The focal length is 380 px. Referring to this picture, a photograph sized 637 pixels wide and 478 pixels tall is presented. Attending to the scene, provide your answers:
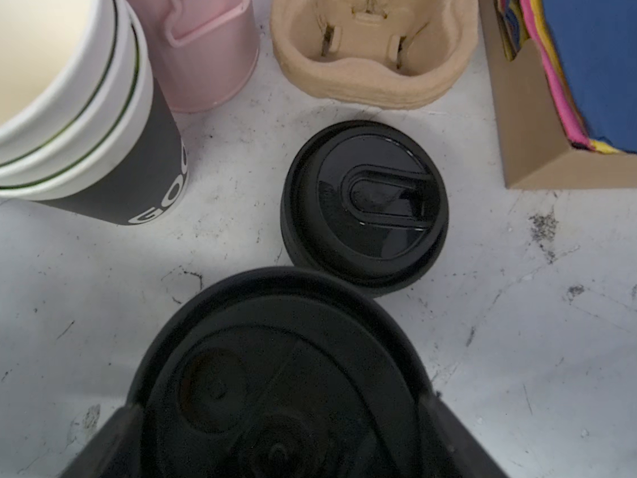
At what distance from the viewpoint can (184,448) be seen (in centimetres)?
9.5

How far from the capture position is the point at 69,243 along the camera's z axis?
0.722ft

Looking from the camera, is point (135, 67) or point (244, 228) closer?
point (135, 67)

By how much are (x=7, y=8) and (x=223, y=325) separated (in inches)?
5.33

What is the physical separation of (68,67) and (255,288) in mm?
73

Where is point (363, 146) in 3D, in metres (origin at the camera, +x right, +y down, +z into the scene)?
(0.022, -0.045, 0.197)

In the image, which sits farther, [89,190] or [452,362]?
[452,362]

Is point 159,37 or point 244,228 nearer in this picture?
point 159,37

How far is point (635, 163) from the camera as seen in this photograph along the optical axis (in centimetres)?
20.3

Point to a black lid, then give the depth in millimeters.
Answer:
(281,435), 97 millimeters

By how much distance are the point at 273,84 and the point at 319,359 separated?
19.5 cm

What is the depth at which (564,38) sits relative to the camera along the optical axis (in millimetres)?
201

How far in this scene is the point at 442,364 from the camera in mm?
226

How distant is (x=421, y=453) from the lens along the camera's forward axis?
8.0 cm

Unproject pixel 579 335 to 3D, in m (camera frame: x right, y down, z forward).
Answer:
(0.142, 0.049, 0.234)

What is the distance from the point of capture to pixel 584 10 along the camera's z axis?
20.6cm

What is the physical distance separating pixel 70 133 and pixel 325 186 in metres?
0.115

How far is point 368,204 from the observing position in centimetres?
19.4
